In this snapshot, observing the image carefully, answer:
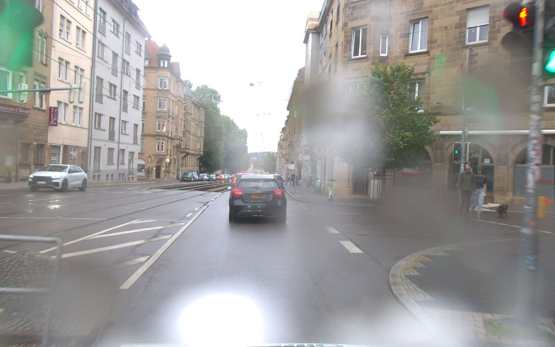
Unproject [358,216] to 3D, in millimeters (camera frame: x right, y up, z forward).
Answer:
(2583, -1488, 15813)

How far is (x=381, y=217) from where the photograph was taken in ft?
51.9

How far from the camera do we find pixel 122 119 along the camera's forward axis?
57170 mm

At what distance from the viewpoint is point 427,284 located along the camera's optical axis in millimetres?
6099

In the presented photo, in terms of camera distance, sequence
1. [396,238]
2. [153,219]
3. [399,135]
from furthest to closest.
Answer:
1. [399,135]
2. [153,219]
3. [396,238]

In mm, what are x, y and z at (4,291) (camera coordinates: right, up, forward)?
(-2319, -957, 3900)

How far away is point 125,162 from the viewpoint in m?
59.1

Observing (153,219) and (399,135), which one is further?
(399,135)

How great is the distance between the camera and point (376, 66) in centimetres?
2412

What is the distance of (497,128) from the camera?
81.1 feet

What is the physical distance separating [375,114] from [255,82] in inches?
937

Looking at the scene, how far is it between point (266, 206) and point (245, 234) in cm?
245

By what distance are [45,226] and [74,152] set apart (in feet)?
117

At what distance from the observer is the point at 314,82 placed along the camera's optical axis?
4816 centimetres

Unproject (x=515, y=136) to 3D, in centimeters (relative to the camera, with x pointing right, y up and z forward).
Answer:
(1205, 169, 2407)

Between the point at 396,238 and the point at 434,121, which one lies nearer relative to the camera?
the point at 396,238

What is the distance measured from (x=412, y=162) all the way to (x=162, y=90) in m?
64.0

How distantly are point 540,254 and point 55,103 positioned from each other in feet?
137

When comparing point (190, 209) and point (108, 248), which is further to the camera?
point (190, 209)

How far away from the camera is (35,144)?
120ft

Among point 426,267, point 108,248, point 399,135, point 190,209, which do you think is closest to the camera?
point 426,267

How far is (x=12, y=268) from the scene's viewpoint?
246 inches

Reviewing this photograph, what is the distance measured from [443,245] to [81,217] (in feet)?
34.0
